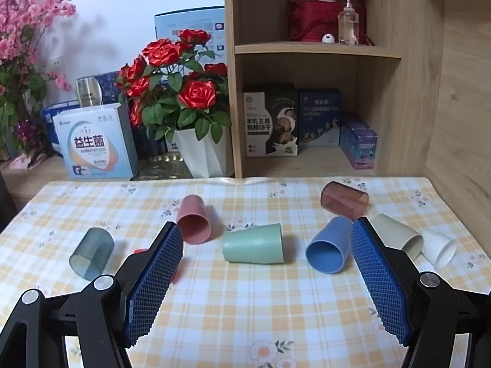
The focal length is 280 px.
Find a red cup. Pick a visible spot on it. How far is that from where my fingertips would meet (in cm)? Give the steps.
Where the fingertips would meet: pixel (266, 233), depth ~ 12.9 cm
Red cup: pixel (347, 202), depth ~ 56.5 cm
Forward = object depth - fingertip depth = 56.5 - 12.9 = 43.6 cm
Right of the fingertips ~ 17.6 cm
Down from the fingertips ~ 5.9 cm
Total distance = sqrt(forward**2 + right**2 + down**2) = sqrt(43.6**2 + 17.6**2 + 5.9**2) = 47.4 cm
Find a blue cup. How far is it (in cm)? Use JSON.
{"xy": [327, 252], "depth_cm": 48.2}
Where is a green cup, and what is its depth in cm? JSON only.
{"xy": [257, 244], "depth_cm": 45.4}
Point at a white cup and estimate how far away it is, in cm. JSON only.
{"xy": [440, 248], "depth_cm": 41.3}
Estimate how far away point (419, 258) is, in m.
0.46
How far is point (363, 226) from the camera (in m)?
0.11
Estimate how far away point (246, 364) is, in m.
0.30
